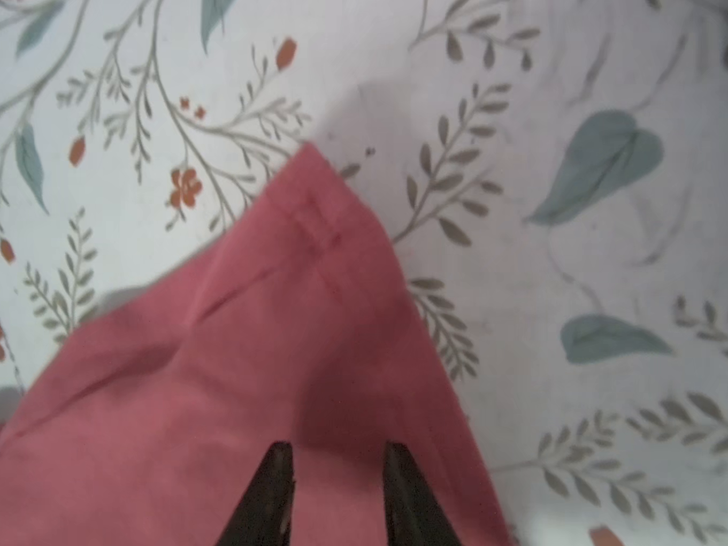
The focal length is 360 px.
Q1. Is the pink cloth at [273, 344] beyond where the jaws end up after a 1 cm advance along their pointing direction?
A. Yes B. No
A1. A. Yes

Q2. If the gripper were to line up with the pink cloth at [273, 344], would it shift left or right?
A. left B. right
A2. A. left

